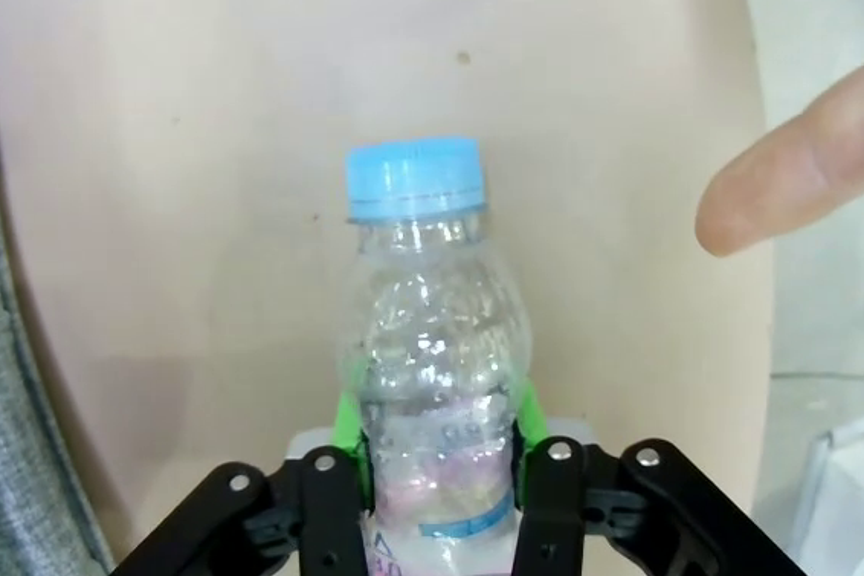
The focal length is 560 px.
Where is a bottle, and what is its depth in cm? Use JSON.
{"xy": [435, 343], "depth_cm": 10.8}
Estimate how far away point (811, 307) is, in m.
1.087
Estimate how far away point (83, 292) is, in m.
0.162
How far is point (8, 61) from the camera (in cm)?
14.8
